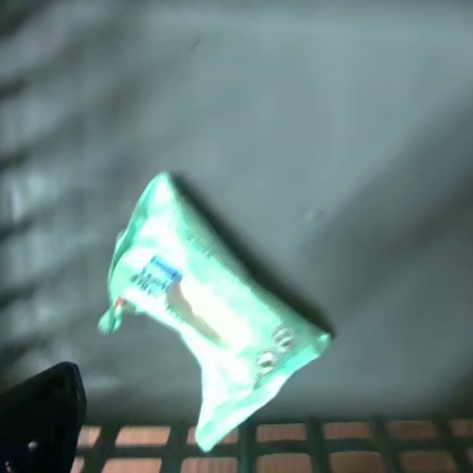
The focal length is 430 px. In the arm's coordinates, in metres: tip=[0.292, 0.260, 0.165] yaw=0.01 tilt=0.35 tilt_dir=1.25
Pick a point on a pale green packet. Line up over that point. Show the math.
Pale green packet: at (181, 281)
Spot straight below the gripper: (254, 264)
Offset right in the picture: about -0.036 m
Offset up in the picture: about -0.001 m
Picture right, in the arm's axes = (cos(yaw), sin(yaw)) = (cos(0.01), sin(0.01)) = (1.000, 0.010)
Picture up, in the arm's axes = (-sin(yaw), cos(yaw)) = (-0.010, 1.000)
Move = offset right * picture right + offset up * picture up = -0.036 * (1.000, 0.010) + (-0.001) * (-0.010, 1.000) = (-0.036, -0.001) m
New position = tip + move = (0.292, 0.260) + (-0.036, -0.001) = (0.256, 0.259) m
Distance to move = sqrt((-0.036)^2 + (-0.001)^2) = 0.036 m
Lined up already (within 0.02 m)? 0.036 >= 0.02, so no
